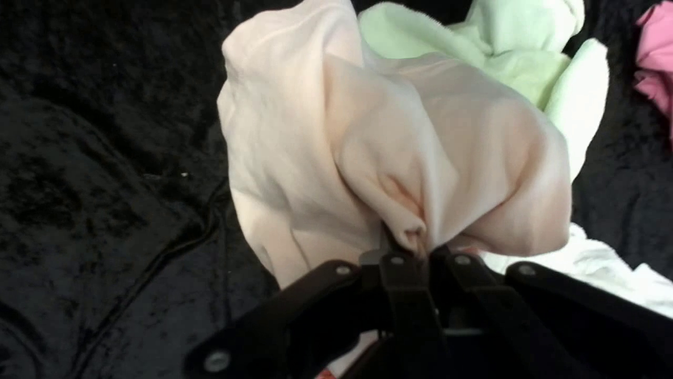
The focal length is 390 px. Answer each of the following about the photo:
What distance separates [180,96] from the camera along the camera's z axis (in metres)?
0.37

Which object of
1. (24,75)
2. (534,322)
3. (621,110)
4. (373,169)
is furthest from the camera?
(621,110)

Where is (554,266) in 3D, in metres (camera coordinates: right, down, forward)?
(0.224, 0.076, 0.402)

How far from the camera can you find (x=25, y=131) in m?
0.35

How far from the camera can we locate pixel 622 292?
0.39m

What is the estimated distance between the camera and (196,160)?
0.38 metres

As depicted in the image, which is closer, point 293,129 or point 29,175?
point 293,129

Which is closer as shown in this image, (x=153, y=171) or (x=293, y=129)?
(x=293, y=129)

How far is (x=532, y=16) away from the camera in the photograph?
372 millimetres

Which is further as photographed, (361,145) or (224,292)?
(224,292)

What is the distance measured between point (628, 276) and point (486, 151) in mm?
362

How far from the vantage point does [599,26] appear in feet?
1.38

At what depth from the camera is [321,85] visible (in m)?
0.15

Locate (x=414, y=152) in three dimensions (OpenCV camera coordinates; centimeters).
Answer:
(2.7, -1.4, 13.8)

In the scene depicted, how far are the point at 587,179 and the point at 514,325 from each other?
1.408 ft

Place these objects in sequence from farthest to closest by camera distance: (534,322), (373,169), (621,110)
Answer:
(621,110) > (373,169) > (534,322)

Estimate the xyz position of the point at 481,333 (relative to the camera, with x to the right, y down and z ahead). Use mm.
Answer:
(35, 35, 96)

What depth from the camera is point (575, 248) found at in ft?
1.34

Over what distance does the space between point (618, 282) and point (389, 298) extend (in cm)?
40.3

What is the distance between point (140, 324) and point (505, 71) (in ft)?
1.44

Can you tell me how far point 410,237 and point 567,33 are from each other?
376mm

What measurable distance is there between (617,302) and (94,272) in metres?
0.41

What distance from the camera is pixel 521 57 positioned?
0.37 meters
